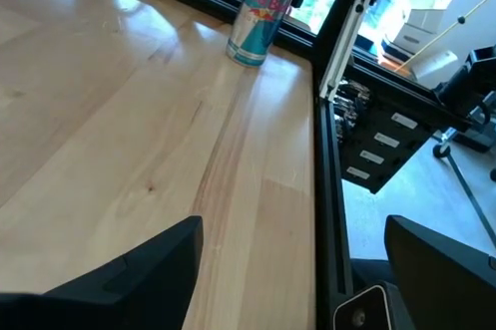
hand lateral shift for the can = left: 0.008 m
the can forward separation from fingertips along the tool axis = 0.304 m
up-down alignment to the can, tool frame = up: 0.095 m
